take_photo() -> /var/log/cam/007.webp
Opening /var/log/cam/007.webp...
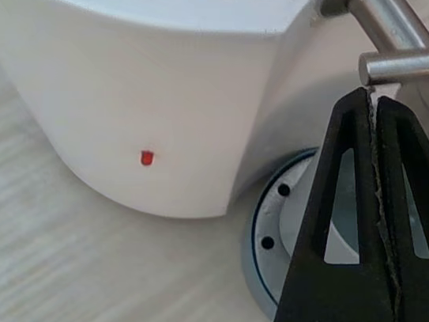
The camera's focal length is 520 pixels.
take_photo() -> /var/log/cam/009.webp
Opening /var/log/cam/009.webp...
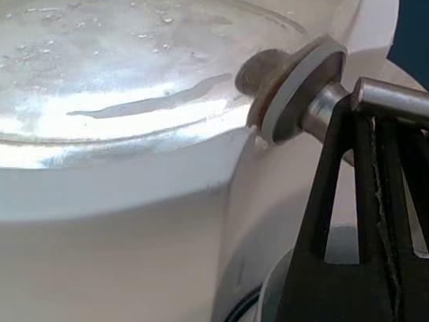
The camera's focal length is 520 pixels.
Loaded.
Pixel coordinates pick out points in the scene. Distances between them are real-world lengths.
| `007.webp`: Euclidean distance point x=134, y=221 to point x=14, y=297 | 3.2 inches |
